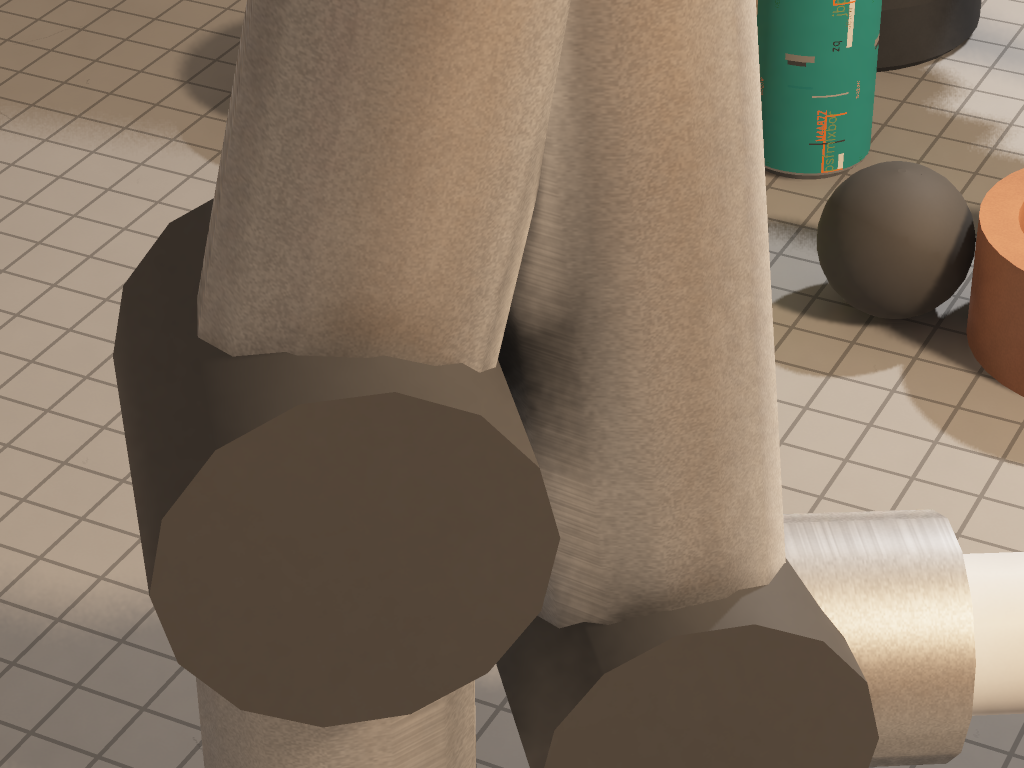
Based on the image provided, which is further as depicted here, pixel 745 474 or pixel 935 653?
pixel 935 653

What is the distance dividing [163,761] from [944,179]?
14.16 inches

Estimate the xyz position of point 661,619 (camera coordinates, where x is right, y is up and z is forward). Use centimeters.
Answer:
(3.4, -5.3, 57.3)

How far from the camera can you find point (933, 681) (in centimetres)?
60.3

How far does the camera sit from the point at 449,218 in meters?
0.48

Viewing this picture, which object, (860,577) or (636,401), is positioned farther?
(860,577)

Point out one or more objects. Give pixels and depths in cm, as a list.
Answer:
- ball (896,240): 89.1 cm

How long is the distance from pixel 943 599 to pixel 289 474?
7.47 inches

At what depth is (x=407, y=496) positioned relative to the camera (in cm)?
49.6

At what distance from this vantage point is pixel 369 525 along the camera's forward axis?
1.632 feet

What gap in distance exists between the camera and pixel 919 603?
0.60 m

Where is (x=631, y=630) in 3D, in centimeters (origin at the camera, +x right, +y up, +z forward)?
(2.7, -5.6, 57.5)

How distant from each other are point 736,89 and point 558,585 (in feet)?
0.45

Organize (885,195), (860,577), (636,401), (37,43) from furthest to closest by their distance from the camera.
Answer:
(37,43), (885,195), (860,577), (636,401)

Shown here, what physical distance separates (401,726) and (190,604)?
6.9cm

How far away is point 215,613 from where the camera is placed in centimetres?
50.1

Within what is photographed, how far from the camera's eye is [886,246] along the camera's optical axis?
89.2cm

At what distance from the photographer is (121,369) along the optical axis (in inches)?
21.77
